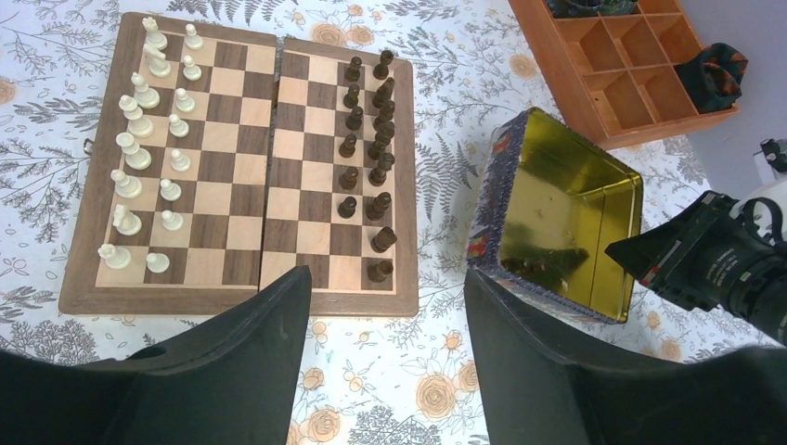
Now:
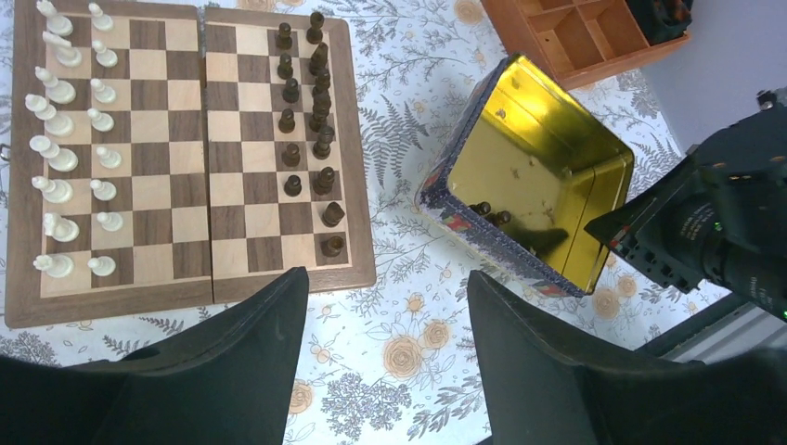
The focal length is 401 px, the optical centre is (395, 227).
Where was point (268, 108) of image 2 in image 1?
[331, 133]
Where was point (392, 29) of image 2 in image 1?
[450, 74]
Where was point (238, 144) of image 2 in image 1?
[300, 162]
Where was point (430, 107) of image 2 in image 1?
[481, 149]
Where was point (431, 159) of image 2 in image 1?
[478, 199]
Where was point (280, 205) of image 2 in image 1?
[332, 225]
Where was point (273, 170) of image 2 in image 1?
[329, 190]
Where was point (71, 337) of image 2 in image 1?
[114, 331]
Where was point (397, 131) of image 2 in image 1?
[448, 168]
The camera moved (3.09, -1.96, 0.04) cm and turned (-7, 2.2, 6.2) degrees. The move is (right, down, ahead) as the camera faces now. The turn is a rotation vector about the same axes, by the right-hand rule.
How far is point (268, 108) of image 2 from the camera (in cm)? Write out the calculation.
Same point in image 1: (331, 133)
Lens distortion: small
Without the rotation = (331, 133) rotated by (7, -2.2, -6.2) degrees = (300, 87)
Parallax in x = 300 - 268 = 32 px
Pixels from centre = 300 - 395 = -95 px
Depth = (focal length * move right - pixels from centre * move ahead) / parallax = (401 * 3.09 - (-95) * 0.04) / 32 = (1239.09 - (-3.8)) / 32 = 1242.89 / 32 = 38.8 cm
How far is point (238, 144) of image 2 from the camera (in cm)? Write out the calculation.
Same point in image 1: (300, 162)
Lens distortion: small
Without the rotation = (300, 162) rotated by (7, -2.2, -6.2) degrees = (271, 122)
Parallax in x = 271 - 238 = 33 px
Pixels from centre = 271 - 395 = -124 px
Depth = (focal length * move right - pixels from centre * move ahead) / parallax = (401 * 3.09 - (-124) * 0.04) / 33 = (1239.09 - (-4.96)) / 33 = 1244.05 / 33 = 37.7 cm
